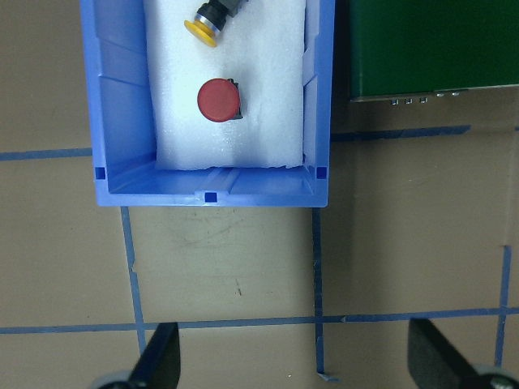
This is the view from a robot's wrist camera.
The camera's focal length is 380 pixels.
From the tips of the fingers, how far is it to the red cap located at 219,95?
23.3 centimeters
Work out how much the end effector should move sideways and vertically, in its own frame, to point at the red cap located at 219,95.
5.2 centimeters to the left, 12.6 centimeters up
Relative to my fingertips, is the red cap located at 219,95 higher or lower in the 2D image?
higher
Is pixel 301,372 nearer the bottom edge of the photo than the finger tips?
yes
